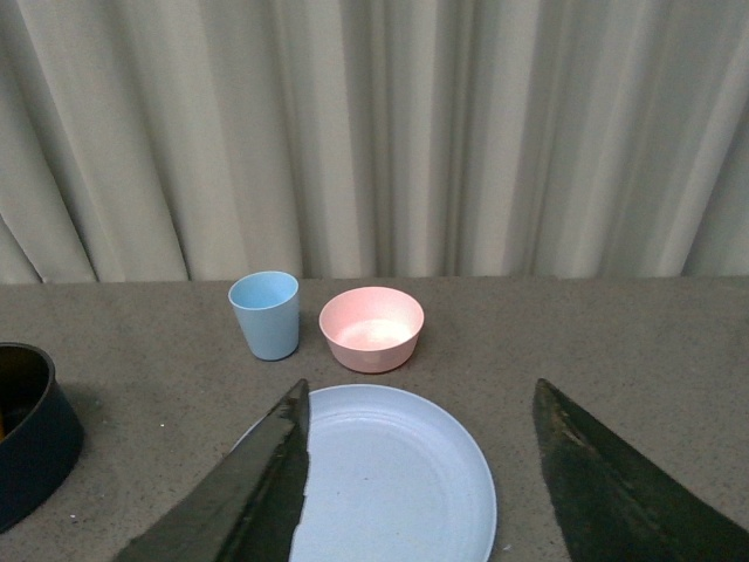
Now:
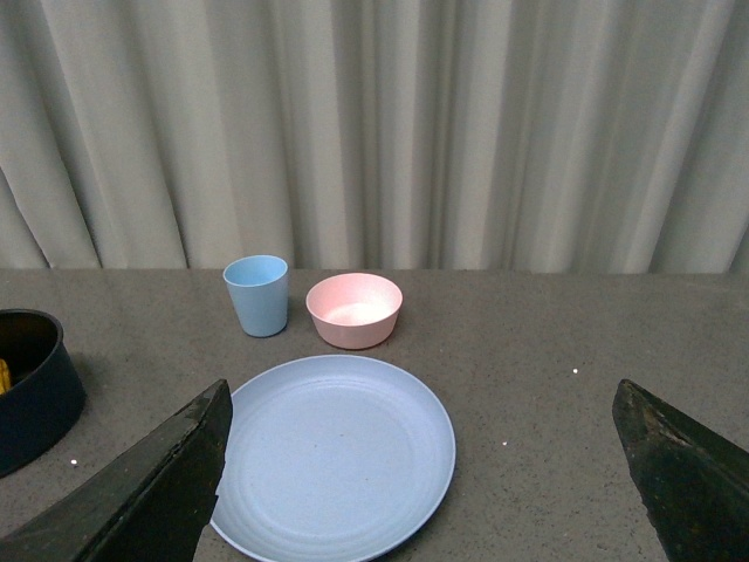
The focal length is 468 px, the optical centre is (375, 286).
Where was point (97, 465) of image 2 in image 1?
[100, 517]
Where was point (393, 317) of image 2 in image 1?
[414, 338]
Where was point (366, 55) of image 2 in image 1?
[377, 47]
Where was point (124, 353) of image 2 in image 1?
[124, 381]
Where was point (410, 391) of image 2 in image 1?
[439, 426]
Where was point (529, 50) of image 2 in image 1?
[557, 38]
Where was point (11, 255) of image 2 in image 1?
[0, 271]
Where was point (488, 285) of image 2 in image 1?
[511, 293]
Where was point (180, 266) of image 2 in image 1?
[181, 278]
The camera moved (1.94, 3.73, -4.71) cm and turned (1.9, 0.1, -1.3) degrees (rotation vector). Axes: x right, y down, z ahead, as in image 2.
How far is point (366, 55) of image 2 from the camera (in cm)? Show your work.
In image 1: (377, 47)
Lens distortion: small
Without the rotation = (377, 47) rotated by (-1.9, -0.1, 1.3) degrees = (381, 66)
Shift in x = 381 - 366 = 15 px
Pixels from centre = 381 - 375 = 6 px
Depth = (focal length * move right - pixels from centre * move ahead) / shift = (468 * 1.94 - 6 * (-4.71)) / 15 = (907.92 - (-28.26)) / 15 = 936.18 / 15 = 62.4 cm
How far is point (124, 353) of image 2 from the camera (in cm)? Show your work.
In image 1: (124, 381)
Lens distortion: small
Without the rotation = (124, 381) rotated by (-1.9, -0.1, 1.3) degrees = (119, 392)
Shift in y = 392 - 353 = 39 px
Pixels from centre = 392 - 286 = 106 px
Depth = (focal length * move down - pixels from centre * move ahead) / shift = (468 * 3.73 - 106 * (-4.71)) / 39 = (1745.64 - (-499.26)) / 39 = 2244.9 / 39 = 57.6 cm
